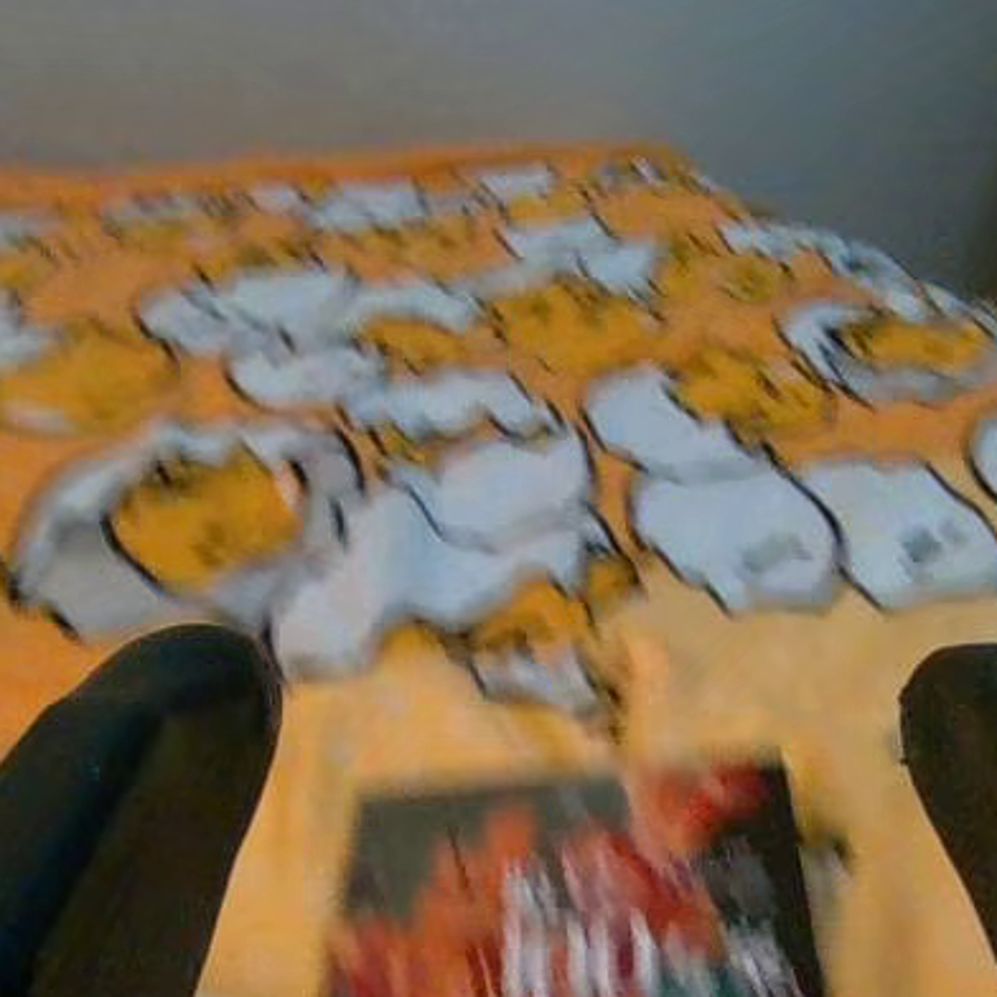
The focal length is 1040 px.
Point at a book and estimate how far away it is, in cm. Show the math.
Position in the image: (576, 977)
Edges: (331, 979), (820, 979)
Span in the image = 820 - 331 = 489 px
True span ≈ 13.6 cm
Depth = focal length * true span / span in the image = 1040 * 13.6 / 489 = 28.9 cm
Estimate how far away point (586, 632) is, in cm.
45.3
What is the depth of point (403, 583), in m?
0.481
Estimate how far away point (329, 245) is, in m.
0.886
